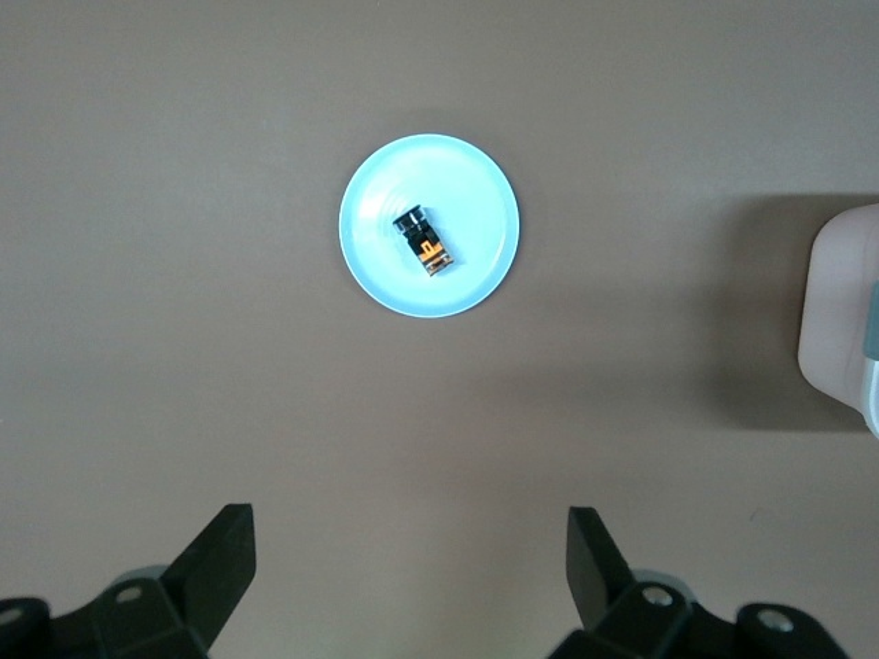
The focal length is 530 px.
> what correction lines the end effector up with the light blue plate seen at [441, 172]? horizontal and vertical
Give it in cm. Format: JSON Use signs: + is right and up.
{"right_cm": 0.7, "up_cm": 19.5}
> Along the viewing direction, how far away is the light blue plate in cm? Format: JSON
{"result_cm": 54.5}
